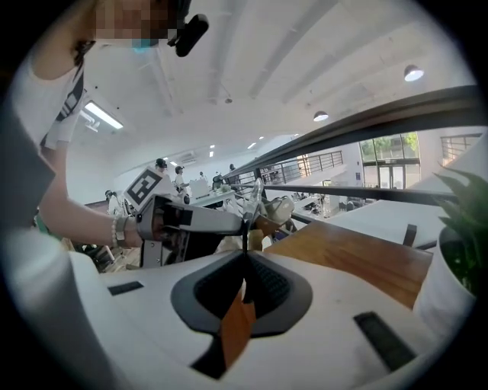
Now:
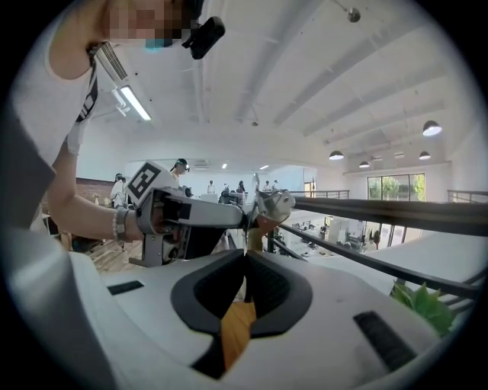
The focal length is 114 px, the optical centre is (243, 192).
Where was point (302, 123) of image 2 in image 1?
[278, 91]
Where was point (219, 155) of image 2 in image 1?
[201, 143]
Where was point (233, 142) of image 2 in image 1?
[212, 125]
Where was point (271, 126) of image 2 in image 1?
[247, 100]
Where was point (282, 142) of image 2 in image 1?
[262, 114]
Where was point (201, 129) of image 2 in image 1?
[176, 122]
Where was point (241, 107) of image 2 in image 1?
[211, 88]
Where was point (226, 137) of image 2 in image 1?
[204, 122]
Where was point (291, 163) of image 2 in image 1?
[276, 133]
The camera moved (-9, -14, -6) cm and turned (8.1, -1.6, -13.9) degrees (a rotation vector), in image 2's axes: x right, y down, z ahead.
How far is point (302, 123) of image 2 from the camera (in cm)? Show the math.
Match in image 1: (278, 91)
Lens distortion: too large to triangulate
Depth ~ 381.2 cm
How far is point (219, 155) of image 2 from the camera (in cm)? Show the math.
Match in image 1: (201, 143)
Lens distortion: small
With the camera's turn undone = (201, 143) rotated by (-8.1, 1.6, 13.9) degrees = (217, 154)
Disparity in x = 217 - 219 = -2 px, too small to triangulate
Depth ~ 392.6 cm
